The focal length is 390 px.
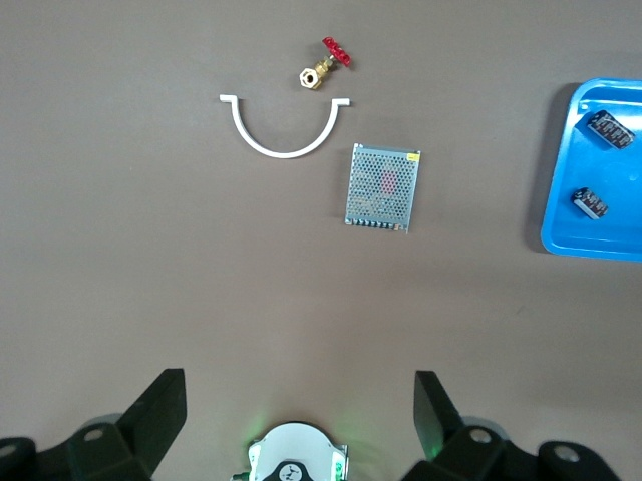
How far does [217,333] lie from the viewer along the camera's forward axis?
2.337ft

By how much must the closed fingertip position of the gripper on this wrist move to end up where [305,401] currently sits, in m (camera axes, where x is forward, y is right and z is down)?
(0.573, -0.025, 0.236)

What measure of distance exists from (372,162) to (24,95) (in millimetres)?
571

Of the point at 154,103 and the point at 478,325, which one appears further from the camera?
the point at 478,325

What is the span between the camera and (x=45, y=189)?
66.1 cm

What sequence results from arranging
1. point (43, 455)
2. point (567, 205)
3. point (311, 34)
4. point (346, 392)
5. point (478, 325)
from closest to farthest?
point (43, 455) → point (311, 34) → point (567, 205) → point (478, 325) → point (346, 392)

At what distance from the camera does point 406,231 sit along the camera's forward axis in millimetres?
648

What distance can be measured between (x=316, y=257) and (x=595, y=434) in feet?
2.047

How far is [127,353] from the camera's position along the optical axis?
731 millimetres

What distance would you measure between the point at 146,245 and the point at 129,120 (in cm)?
20.8

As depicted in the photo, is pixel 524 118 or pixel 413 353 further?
pixel 413 353

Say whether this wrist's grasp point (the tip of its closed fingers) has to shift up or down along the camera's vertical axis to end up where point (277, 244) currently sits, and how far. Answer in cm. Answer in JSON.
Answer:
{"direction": "up", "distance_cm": 6.4}

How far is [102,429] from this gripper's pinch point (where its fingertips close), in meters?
0.078

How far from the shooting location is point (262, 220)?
656mm

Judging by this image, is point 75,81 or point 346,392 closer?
point 75,81

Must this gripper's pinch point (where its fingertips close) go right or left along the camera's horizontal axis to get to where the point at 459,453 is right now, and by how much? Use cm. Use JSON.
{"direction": "right", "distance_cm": 4.5}

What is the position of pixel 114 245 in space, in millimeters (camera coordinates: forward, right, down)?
(680, -368, 0)

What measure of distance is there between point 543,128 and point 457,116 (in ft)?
0.439

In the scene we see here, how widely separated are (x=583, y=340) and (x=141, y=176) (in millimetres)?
814

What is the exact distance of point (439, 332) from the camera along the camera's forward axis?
2.264 ft

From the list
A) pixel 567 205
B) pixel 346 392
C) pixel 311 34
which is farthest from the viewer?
pixel 346 392

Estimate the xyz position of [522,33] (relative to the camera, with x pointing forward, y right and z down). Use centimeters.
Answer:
(56.7, 29.1, -31.1)

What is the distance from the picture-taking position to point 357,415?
29.13 inches

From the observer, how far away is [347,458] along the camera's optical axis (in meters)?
0.764

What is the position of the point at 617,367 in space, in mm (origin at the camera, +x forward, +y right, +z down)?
(690, 525, 220)

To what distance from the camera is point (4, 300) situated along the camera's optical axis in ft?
2.345

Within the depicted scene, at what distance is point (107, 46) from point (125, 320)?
46.4cm
